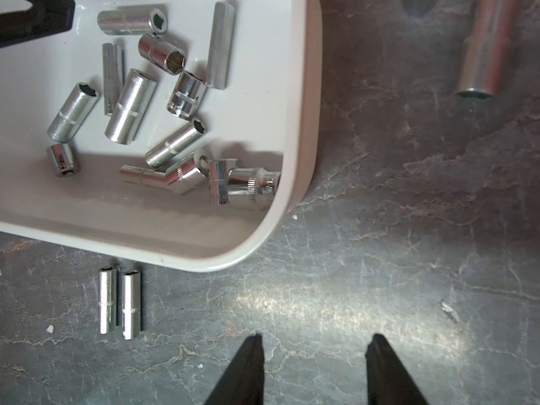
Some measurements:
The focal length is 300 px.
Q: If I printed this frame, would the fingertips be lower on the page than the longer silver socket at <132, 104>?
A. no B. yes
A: B.
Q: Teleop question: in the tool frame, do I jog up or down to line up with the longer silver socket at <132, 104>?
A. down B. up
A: B.
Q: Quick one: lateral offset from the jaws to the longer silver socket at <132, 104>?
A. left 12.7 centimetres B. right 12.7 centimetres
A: A.
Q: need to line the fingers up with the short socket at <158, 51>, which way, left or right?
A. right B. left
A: B.
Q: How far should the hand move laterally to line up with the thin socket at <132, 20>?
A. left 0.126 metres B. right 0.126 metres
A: A.
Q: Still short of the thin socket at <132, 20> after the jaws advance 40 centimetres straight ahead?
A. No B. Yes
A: A.
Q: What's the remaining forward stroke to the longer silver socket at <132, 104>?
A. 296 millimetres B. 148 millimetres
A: B.
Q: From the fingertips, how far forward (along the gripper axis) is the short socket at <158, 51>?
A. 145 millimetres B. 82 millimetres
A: A.
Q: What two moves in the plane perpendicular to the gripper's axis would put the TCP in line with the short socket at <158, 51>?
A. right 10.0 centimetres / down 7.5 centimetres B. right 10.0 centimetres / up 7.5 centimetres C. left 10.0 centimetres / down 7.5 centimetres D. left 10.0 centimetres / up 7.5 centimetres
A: D.
